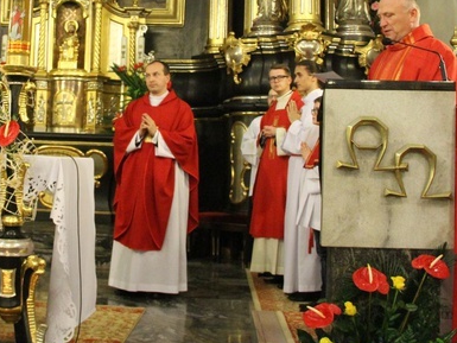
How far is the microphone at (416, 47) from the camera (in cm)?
341.3
